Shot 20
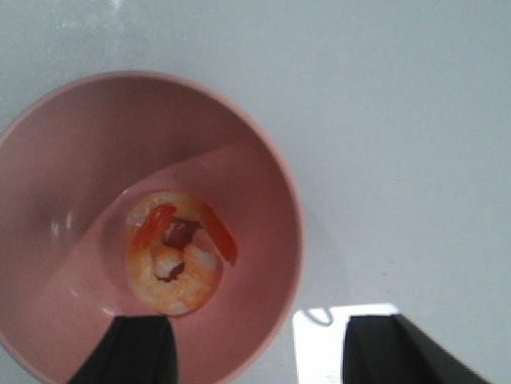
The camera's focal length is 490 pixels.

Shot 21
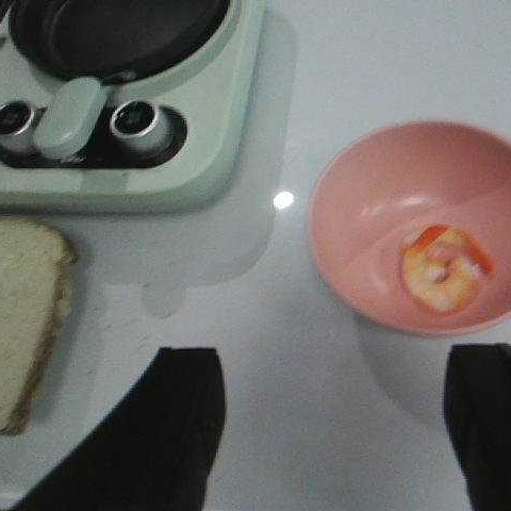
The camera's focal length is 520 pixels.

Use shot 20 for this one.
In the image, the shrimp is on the left.
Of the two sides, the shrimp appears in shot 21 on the right.
